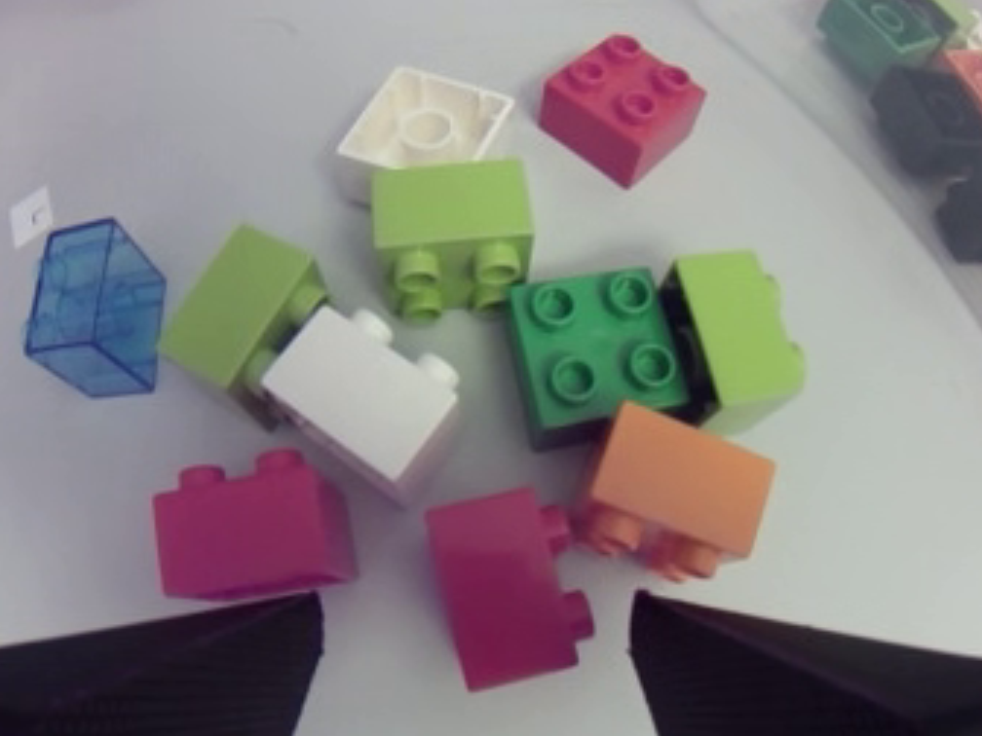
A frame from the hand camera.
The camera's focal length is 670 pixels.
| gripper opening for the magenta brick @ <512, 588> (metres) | 0.02 |
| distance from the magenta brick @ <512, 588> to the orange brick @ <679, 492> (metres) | 0.03 |
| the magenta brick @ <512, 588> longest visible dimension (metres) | 0.03 |
